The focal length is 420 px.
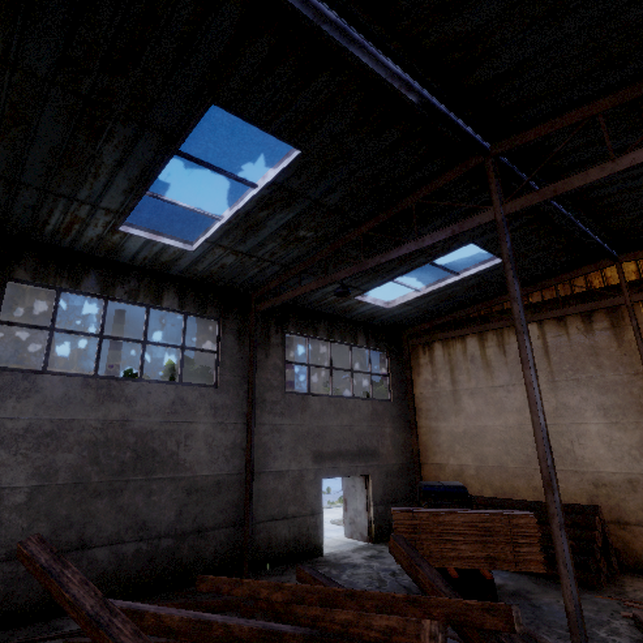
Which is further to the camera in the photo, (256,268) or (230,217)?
(256,268)

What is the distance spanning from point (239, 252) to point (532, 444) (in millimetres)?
11378

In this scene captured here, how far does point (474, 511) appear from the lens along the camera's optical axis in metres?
8.77

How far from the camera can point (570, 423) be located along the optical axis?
1387 centimetres

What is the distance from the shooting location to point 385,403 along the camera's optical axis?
55.7 ft

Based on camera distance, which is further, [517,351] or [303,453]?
[517,351]

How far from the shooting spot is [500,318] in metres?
15.9

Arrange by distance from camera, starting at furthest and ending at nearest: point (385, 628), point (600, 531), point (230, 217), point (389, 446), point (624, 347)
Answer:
point (389, 446)
point (624, 347)
point (600, 531)
point (230, 217)
point (385, 628)

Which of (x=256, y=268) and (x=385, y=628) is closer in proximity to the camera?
(x=385, y=628)

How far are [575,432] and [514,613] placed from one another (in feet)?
35.4

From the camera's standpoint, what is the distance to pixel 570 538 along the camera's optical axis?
38.7ft

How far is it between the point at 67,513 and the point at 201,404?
152 inches

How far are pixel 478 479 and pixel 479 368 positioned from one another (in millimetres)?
3895

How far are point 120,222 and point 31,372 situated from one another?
12.7 feet

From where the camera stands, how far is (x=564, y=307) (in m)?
14.5

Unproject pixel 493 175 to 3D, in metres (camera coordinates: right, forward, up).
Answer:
(3.15, 7.84, 2.73)

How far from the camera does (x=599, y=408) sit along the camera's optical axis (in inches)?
527

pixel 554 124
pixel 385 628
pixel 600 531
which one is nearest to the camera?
pixel 385 628

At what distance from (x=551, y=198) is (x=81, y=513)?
36.7 ft

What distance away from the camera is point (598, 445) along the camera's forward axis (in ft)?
43.6

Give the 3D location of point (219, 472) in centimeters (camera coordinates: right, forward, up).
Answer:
(-283, 1150, -409)

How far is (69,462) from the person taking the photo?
29.7 feet

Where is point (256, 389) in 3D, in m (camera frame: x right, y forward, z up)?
(-2.05, 12.86, -2.03)
